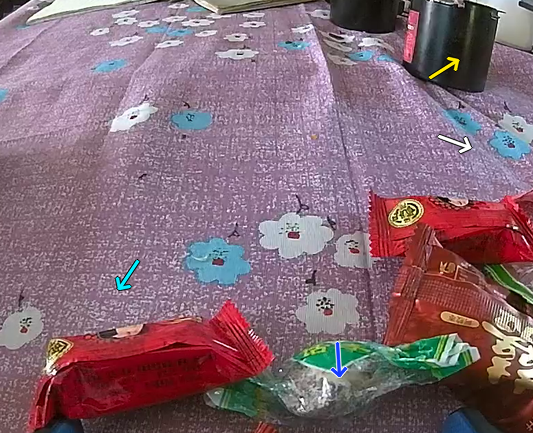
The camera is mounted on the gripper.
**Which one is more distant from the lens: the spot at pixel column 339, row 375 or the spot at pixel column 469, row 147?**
spot at pixel column 469, row 147

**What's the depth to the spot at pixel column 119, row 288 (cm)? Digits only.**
13.7

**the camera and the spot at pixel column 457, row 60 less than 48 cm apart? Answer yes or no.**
Yes.

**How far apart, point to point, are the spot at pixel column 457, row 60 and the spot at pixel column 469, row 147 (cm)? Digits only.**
7.0

